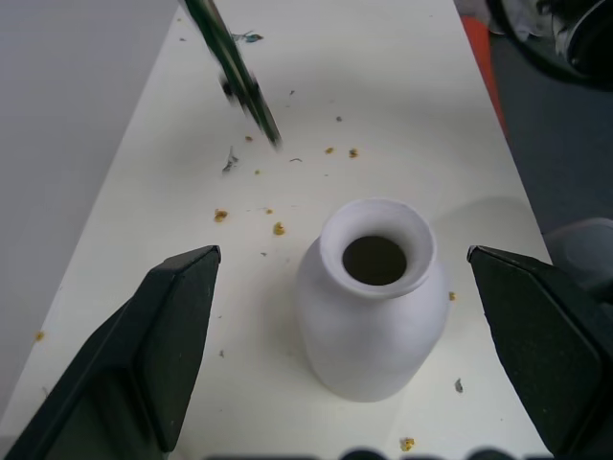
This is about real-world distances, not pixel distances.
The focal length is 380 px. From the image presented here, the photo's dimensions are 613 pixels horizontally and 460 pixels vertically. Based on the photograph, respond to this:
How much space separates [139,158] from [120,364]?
361 mm

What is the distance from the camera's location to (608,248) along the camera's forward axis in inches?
15.44

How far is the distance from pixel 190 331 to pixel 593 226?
0.479m

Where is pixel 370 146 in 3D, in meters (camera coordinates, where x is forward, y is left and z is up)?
(0.359, -0.060, 0.082)

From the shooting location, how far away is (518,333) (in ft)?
0.266

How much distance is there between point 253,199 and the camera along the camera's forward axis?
33.7 centimetres

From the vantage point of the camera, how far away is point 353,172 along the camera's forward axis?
1.130ft

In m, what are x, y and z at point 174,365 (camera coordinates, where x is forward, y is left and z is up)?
(0.072, 0.025, -0.026)

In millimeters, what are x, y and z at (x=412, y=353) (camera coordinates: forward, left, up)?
(166, -47, -54)

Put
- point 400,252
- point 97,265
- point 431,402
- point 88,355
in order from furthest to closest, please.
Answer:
point 97,265 → point 431,402 → point 400,252 → point 88,355

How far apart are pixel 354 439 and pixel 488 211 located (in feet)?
0.673

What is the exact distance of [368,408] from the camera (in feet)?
0.792

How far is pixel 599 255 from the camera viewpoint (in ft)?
1.289

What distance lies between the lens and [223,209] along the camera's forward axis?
0.334m

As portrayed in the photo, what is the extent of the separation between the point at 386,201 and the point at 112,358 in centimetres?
12.3

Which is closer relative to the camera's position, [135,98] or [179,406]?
[179,406]

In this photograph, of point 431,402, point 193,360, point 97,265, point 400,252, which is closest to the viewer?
point 193,360

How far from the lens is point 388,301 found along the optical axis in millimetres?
149

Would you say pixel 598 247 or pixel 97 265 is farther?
pixel 598 247

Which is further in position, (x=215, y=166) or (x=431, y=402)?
(x=215, y=166)

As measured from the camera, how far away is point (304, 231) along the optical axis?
315 millimetres

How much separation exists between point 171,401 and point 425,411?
0.211 meters

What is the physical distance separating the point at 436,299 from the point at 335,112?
0.888 feet
